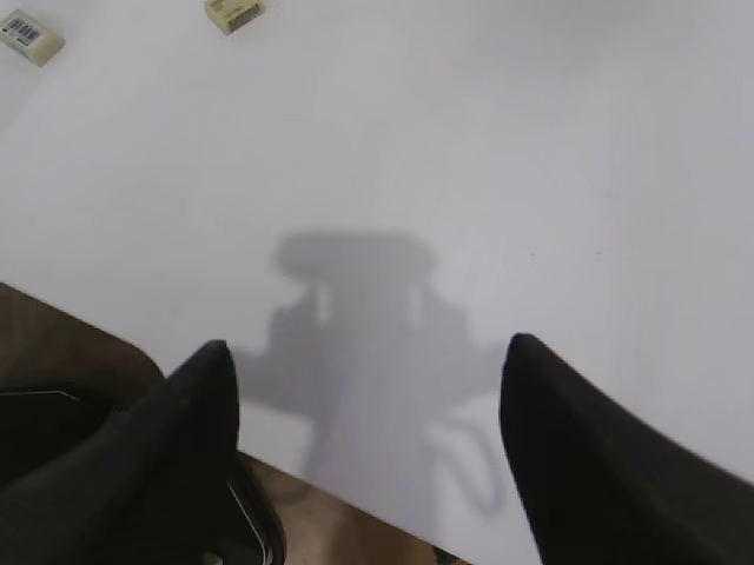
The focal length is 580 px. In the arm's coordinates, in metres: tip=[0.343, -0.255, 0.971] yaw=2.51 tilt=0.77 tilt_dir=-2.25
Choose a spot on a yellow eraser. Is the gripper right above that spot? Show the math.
Yellow eraser: pixel (21, 32)
Spot straight below the gripper: (350, 433)
Offset right in the picture ≈ -0.198 m
Offset up in the picture ≈ 0.232 m
Picture right, in the arm's axes = (cos(yaw), sin(yaw)) = (cos(2.51), sin(2.51)) = (-0.807, 0.590)
Picture up, in the arm's axes = (-sin(yaw), cos(yaw)) = (-0.590, -0.807)
Move = offset right × picture right + offset up × picture up = -0.198 × (-0.807, 0.590) + 0.232 × (-0.590, -0.807) = (0.023, -0.304) m
New position = tip + move = (0.343, -0.255) + (0.023, -0.304) = (0.366, -0.559) m
Distance to move = √(0.023² + (-0.304)²) = 0.305 m
Lined up (within 0.02 m)? 0.305 ≥ 0.02, so no
